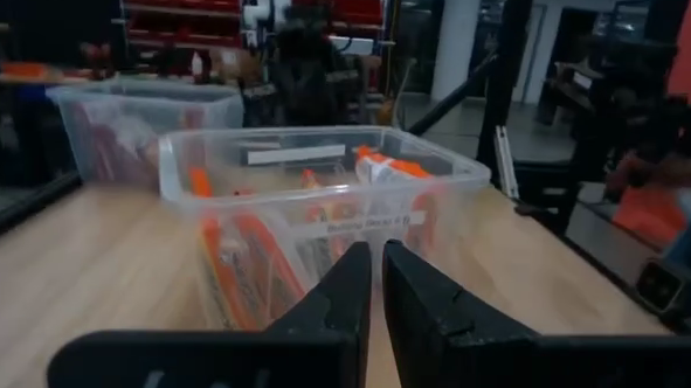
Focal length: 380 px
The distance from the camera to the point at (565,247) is 0.529m.
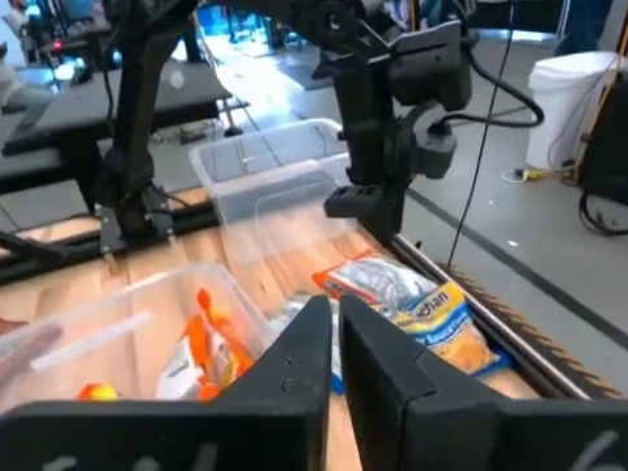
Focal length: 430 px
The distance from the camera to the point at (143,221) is 0.725m.
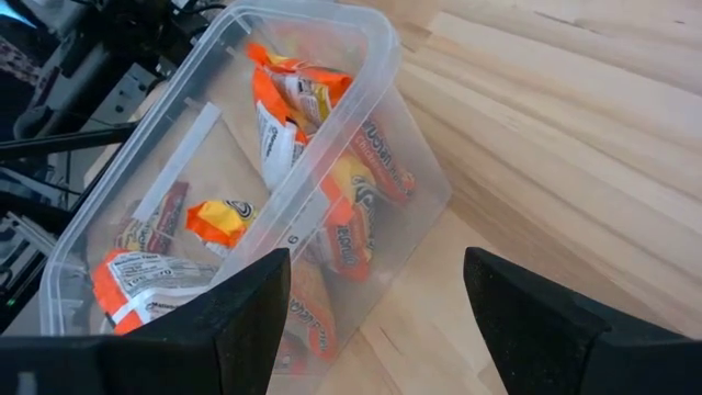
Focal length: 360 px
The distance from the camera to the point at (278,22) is 0.234m.
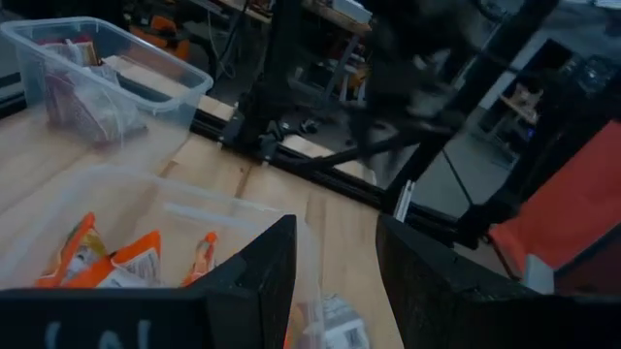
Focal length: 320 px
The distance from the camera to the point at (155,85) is 0.624m.
